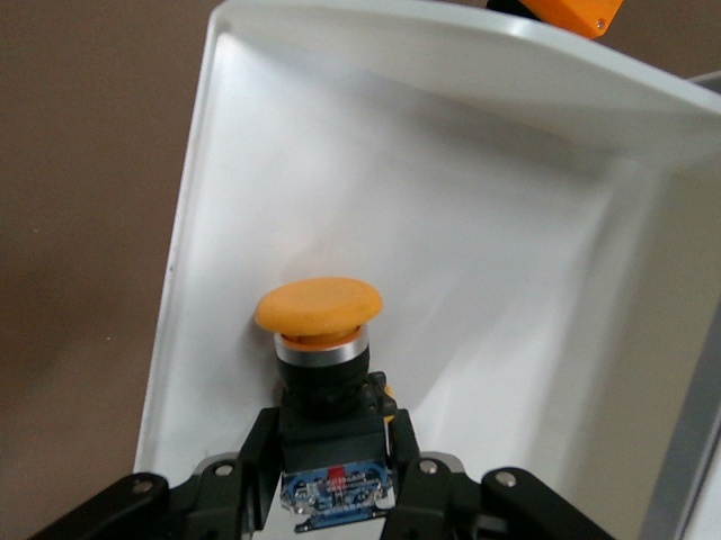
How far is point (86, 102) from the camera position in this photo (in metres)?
0.308

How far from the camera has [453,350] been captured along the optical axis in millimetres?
182

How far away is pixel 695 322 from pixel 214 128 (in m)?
0.169

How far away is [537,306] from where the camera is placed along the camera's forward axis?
0.607 feet

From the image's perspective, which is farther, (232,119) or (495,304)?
(495,304)

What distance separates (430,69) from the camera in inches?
5.22

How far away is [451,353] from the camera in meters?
0.182

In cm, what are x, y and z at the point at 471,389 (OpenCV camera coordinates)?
(4.7, 5.1, 18.8)

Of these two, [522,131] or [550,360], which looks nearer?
[522,131]

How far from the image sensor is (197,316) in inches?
6.08

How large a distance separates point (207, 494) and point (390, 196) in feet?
0.366

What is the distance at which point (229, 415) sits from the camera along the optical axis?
0.537 ft

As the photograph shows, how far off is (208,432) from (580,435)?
0.151 m

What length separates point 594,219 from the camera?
0.583 ft

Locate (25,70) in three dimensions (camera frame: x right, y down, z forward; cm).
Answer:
(-23.1, -13.8, 29.5)

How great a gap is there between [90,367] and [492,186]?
1.114 feet

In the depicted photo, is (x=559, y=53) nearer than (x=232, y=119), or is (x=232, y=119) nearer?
(x=559, y=53)
